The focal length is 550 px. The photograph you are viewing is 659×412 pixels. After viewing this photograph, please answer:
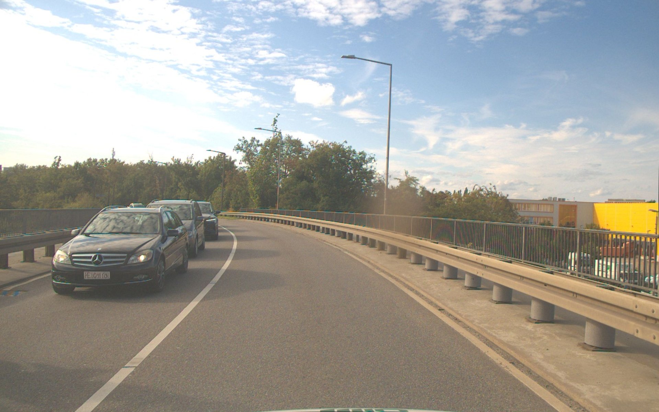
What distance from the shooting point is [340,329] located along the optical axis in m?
6.98

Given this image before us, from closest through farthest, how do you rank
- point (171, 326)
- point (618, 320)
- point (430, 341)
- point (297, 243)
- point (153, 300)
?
point (618, 320) < point (430, 341) < point (171, 326) < point (153, 300) < point (297, 243)

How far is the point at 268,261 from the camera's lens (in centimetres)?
1512

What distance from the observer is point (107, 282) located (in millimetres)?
8997

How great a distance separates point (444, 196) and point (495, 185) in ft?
20.4

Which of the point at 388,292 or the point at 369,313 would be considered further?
the point at 388,292

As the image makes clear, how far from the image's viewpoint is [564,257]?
1202cm

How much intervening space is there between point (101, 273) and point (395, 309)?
4.77m

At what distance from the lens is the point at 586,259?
11084mm

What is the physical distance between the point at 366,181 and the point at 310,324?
169ft

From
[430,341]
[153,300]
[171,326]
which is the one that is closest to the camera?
[430,341]

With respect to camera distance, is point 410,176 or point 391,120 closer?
point 391,120

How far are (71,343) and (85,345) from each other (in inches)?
8.4

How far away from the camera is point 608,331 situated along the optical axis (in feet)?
18.2

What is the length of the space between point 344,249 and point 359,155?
4142 cm

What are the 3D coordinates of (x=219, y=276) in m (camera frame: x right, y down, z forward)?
(-2.48, 1.51, 11.95)

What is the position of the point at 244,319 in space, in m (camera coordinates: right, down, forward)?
(-1.23, 1.52, 7.53)

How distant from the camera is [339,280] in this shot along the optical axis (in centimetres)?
1130

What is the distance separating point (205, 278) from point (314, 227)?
2041 cm

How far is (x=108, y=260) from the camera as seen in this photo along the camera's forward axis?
9017mm

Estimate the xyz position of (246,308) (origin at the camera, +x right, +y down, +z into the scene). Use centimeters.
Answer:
(-133, 151, 832)

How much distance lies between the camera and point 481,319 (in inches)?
281

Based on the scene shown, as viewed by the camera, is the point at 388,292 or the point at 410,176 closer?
the point at 388,292
